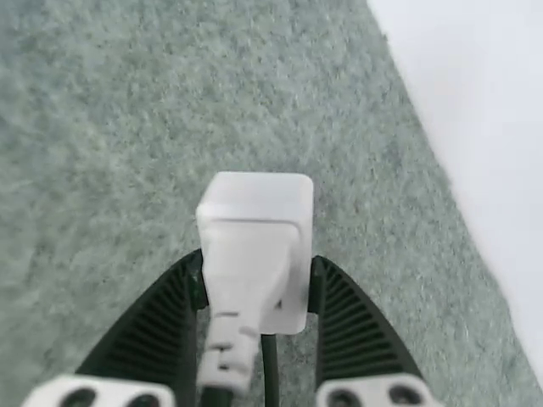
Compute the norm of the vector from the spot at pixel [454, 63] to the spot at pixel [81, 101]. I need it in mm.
Around 173 mm
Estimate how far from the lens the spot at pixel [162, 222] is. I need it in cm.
Around 13.6 cm
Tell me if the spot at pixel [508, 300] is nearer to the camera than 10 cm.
No
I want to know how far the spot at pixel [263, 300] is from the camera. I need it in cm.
Around 10.0 cm
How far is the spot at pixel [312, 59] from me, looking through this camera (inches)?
Around 7.1 in
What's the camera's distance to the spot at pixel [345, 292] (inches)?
Around 4.3 in
